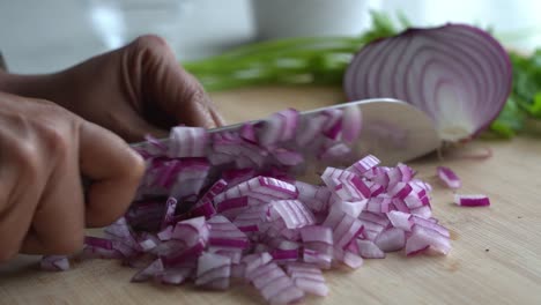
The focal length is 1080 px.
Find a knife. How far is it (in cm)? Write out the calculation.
Location: (377, 131)
Edges: (132, 144), (435, 131)
Size in the image = √((435 − 132)² + (144 − 131)²) = 303 px
Physical size ≈ 14.6 cm
Depth = focal length × physical size ÷ size in the image = 1080 × 14.6 ÷ 303 = 52.0 cm
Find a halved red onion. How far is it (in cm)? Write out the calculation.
Location: (437, 75)
Edges: (349, 64), (510, 87)
Size in the image = √((510 − 349)² + (87 − 64)²) = 163 px
Physical size ≈ 8.7 cm
Depth = focal length × physical size ÷ size in the image = 1080 × 8.7 ÷ 163 = 57.6 cm
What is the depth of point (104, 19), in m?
0.77
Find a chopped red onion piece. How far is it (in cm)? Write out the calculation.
Location: (290, 213)
Edges: (268, 208), (315, 220)
Size in the image = √((315 − 268)² + (220 − 208)²) = 49 px
Physical size ≈ 2.0 cm
Depth = focal length × physical size ÷ size in the image = 1080 × 2.0 ÷ 49 = 44.1 cm
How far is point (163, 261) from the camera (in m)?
0.44
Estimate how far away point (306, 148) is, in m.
0.50
